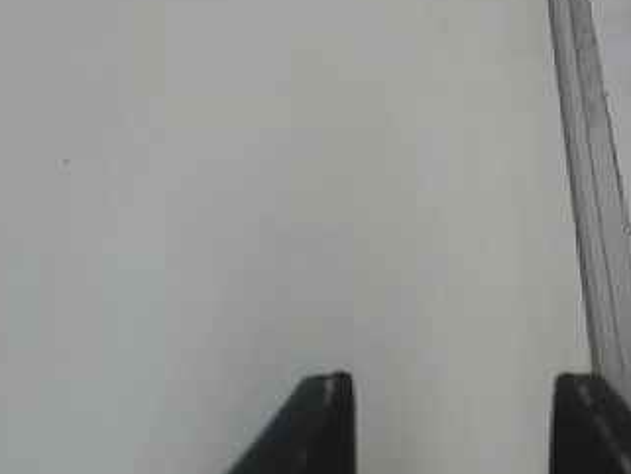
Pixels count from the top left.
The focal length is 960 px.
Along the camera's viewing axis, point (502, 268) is 41 cm out.
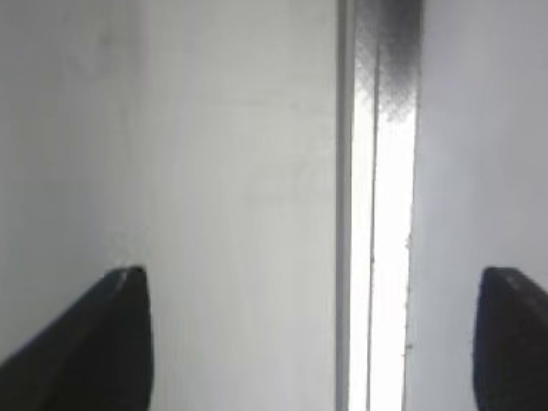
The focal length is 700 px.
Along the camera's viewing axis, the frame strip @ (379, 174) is 19 cm out.
